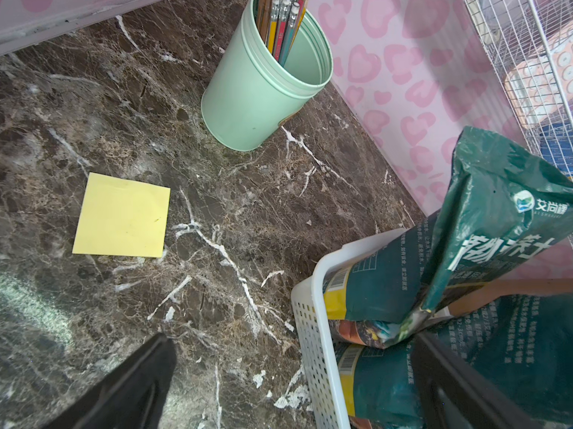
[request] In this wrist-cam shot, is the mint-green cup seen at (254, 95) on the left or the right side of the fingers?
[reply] Left
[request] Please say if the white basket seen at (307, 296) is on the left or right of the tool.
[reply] Right
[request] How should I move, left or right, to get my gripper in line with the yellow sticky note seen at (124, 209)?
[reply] Left
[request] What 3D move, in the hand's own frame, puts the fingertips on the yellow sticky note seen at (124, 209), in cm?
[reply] 18.2 cm left, 4.0 cm down and 17.9 cm forward
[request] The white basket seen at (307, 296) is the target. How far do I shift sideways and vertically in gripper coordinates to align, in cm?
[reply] 1.7 cm right and 13.6 cm down
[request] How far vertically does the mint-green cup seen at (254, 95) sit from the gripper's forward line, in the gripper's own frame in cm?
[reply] 6.2 cm up
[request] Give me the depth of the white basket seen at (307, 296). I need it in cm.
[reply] 29.5 cm
